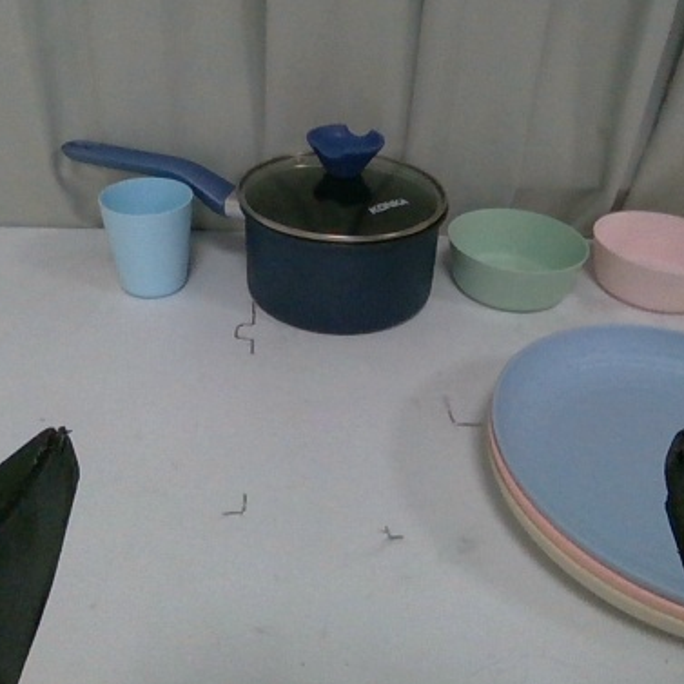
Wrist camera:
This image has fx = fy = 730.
How long is a straight line from the fingertips to the blue plate located at (594, 400)?
1. 22 cm 2. 62 cm 3. 44 cm 4. 31 cm

3. 44 cm

